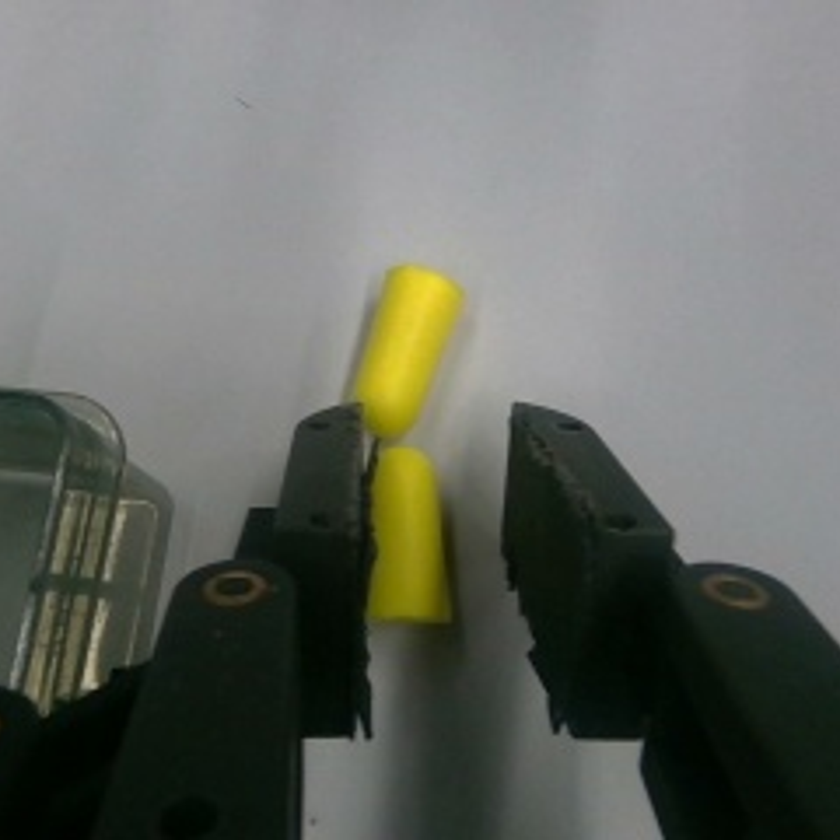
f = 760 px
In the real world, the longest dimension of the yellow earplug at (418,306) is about 2.5 cm.
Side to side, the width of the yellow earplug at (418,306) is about 1.0 cm.
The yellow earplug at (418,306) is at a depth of 11.1 cm.
